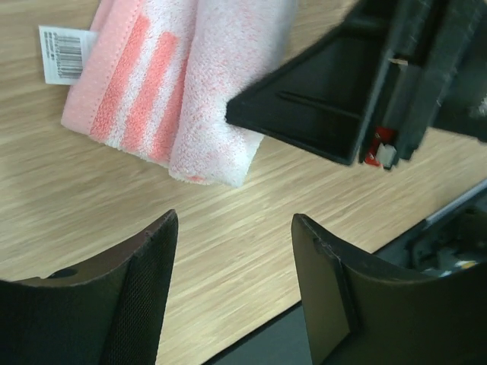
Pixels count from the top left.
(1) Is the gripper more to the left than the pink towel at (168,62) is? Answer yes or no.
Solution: No.
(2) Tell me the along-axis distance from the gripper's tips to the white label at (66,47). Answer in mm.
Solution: Around 92 millimeters.
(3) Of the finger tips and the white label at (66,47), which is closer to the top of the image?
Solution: The white label at (66,47).
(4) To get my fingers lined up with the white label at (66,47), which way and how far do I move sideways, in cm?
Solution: Left: 10.0 centimeters.
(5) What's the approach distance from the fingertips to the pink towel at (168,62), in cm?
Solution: Around 9.1 centimeters.
